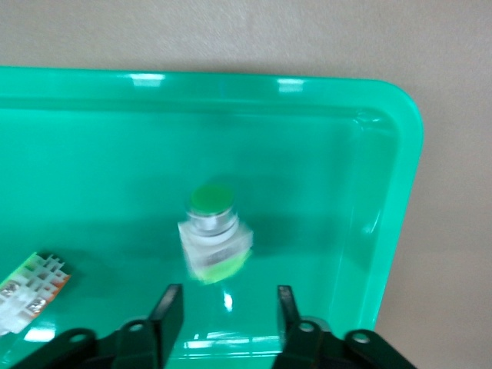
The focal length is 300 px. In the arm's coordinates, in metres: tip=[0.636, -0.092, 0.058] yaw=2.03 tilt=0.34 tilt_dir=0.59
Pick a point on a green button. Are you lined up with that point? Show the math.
Green button: at (211, 239)
Where the gripper would land: (229, 267)
Error right in the image ~ -0.009 m
Error up in the image ~ 0.019 m
Image right, in the arm's axes = (cos(yaw), sin(yaw)) = (cos(2.03), sin(2.03)) = (-0.443, 0.896)
Image up, in the arm's axes = (-sin(yaw), cos(yaw)) = (-0.896, -0.443)
Move = error right * image right + error up * image up = -0.009 * (-0.443, 0.896) + 0.019 * (-0.896, -0.443) = (-0.013, -0.016) m
New position = tip + move = (0.636, -0.092) + (-0.013, -0.016) = (0.623, -0.108) m
Length of the move = sqrt((-0.013)**2 + (-0.016)**2) = 0.021 m
Lined up (within 0.02 m)? 0.021 >= 0.02, so no
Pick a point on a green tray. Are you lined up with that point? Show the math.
Green tray: at (92, 137)
Where the gripper would land: (229, 267)
Error right in the image ~ -0.083 m
Error up in the image ~ 0.078 m
Image right, in the arm's axes = (cos(yaw), sin(yaw)) = (cos(2.03), sin(2.03)) = (-0.443, 0.896)
Image up, in the arm's axes = (-sin(yaw), cos(yaw)) = (-0.896, -0.443)
Move = error right * image right + error up * image up = -0.083 * (-0.443, 0.896) + 0.078 * (-0.896, -0.443) = (-0.033, -0.109) m
New position = tip + move = (0.636, -0.092) + (-0.033, -0.109) = (0.603, -0.201) m
Length of the move = sqrt((-0.033)**2 + (-0.109)**2) = 0.114 m
Lined up (within 0.02 m)? 0.114 >= 0.02, so no
